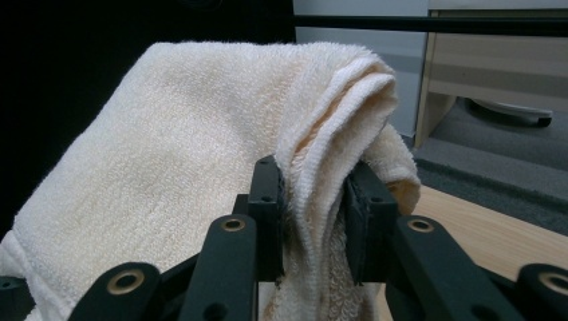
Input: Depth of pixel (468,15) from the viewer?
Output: 105.9 cm, roughly.
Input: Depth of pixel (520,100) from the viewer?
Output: 111.6 cm, roughly.
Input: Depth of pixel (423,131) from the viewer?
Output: 147.7 cm, roughly.
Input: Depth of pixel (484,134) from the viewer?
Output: 150.3 cm, roughly.
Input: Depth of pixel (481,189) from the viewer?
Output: 122.0 cm, roughly.
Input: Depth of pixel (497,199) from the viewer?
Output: 116.2 cm, roughly.
